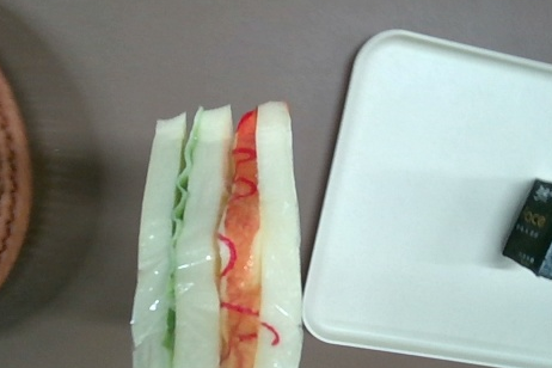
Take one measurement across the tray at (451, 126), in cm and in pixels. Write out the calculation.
Physical size ~ 27.2 cm
Opposite edges: (478, 363), (523, 59)
Size in the image = sqrt((523 - 478)**2 + (363 - 59)**2) = 307 px
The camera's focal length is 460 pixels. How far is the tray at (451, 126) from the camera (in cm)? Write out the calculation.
Depth = focal length * physical size / size in the image = 460 * 27.2 / 307 = 40.8 cm
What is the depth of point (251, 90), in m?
0.366
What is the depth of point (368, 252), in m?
0.400
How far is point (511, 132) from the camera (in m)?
0.384
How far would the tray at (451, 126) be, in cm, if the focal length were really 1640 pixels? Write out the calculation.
Depth = focal length * physical size / size in the image = 1640 * 27.2 / 307 = 145.3 cm
